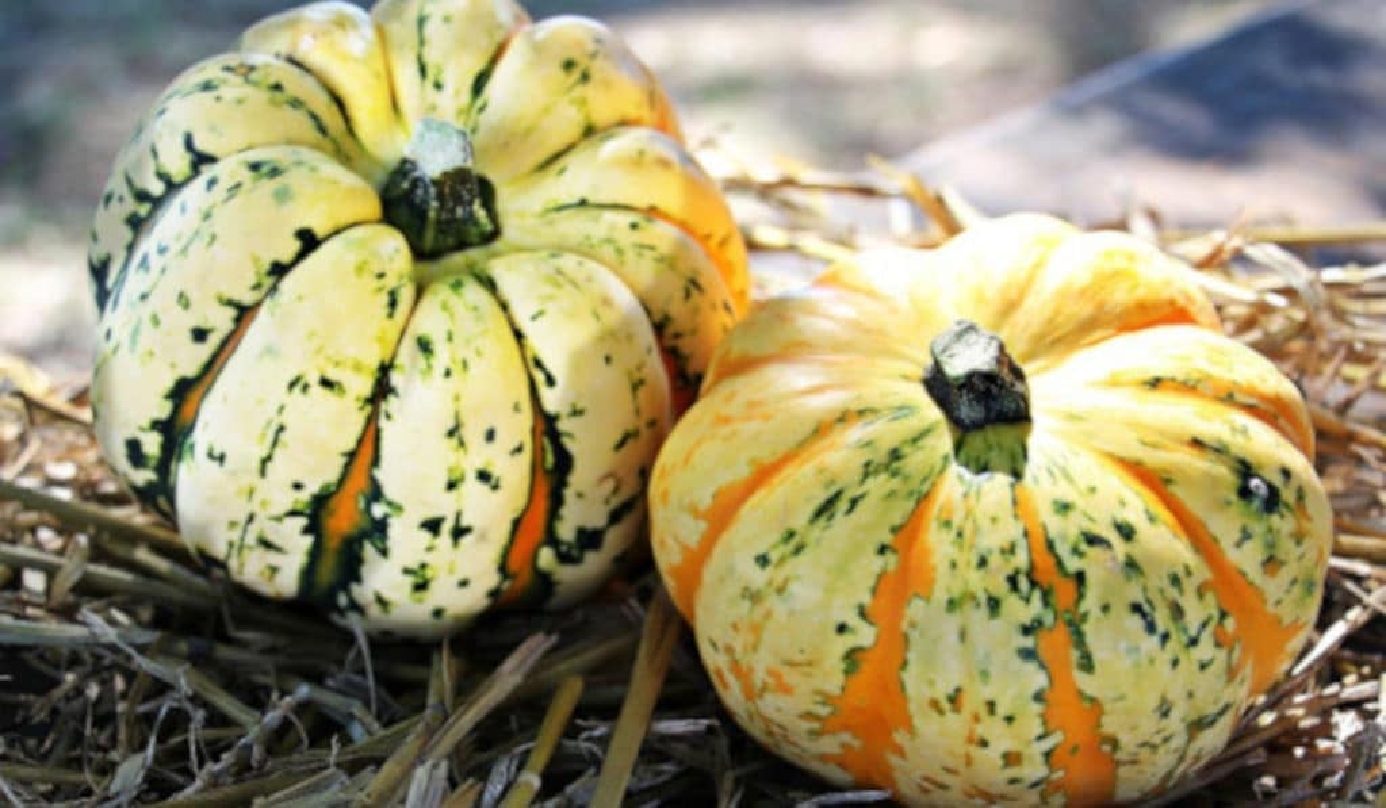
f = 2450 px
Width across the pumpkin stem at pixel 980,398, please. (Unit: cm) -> 1.3cm.
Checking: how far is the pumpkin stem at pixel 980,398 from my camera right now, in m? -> 0.375m.
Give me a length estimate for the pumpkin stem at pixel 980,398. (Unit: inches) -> 1.0in.
